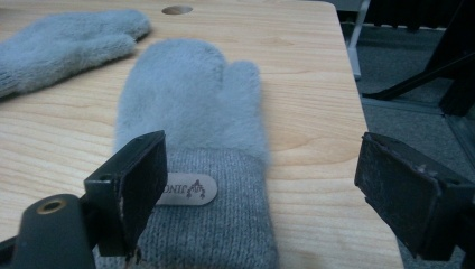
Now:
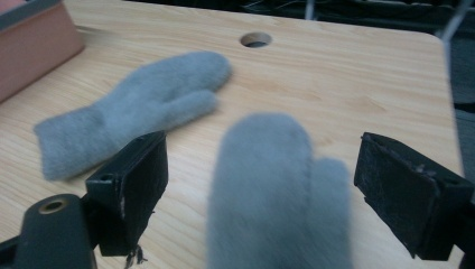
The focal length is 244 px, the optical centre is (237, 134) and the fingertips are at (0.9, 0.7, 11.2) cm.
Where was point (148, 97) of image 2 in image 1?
[55, 37]
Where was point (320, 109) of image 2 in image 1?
[237, 47]
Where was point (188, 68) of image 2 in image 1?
[103, 18]
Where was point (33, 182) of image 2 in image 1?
out of view
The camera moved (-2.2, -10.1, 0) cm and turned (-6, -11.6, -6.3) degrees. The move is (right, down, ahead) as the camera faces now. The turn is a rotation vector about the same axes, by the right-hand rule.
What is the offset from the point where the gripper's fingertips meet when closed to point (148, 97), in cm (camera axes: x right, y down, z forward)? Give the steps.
In image 1: (55, 37)
Lens distortion: small
Without the rotation = (55, 37) rotated by (6, 11.6, 6.3) degrees = (128, 3)
Disparity in y = 3 - 97 = -94 px
Pixels from centre = 3 - 134 = -131 px
Depth = (focal length · move down - pixels from centre · move ahead) / disparity = (244 · (-10.1) - (-131) · 0) / (-94) = (-2464.4 - 0) / (-94) = -2464.4 / (-94) = 26.2 cm
Right of the camera = (x - centre x) · depth / focal length = (148 - 237) · 26.2 / 244 = -9.6 cm
Down from the camera = (y - centre y) · depth / focal length = (97 - 134) · 26.2 / 244 = -4.0 cm
Offset = (right, down, depth) - fingertips = (-9.6, -4.0, 26.2) - (0.9, 0.7, 11.2) = (-10.5, -4.7, 15.0) cm
Between the fingers? no
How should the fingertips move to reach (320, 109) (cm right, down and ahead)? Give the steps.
In image 1: (237, 47)
Lens distortion: small
Without the rotation = (237, 47) rotated by (6, 11.6, 6.3) degrees = (300, 18)
Disparity in y = 18 - 109 = -91 px
Pixels from centre = 18 - 134 = -116 px
Depth = (focal length · move down - pixels from centre · move ahead) / disparity = (244 · (-10.1) - (-116) · 0) / (-91) = (-2464.4 - 0) / (-91) = -2464.4 / (-91) = 27.1 cm
Right of the camera = (x - centre x) · depth / focal length = (320 - 237) · 27.1 / 244 = 9.2 cm
Down from the camera = (y - centre y) · depth / focal length = (109 - 134) · 27.1 / 244 = -2.8 cm
Offset = (right, down, depth) - fingertips = (9.2, -2.8, 27.1) - (0.9, 0.7, 11.2) = (8.3, -3.5, 15.9) cm
Between the fingers? no
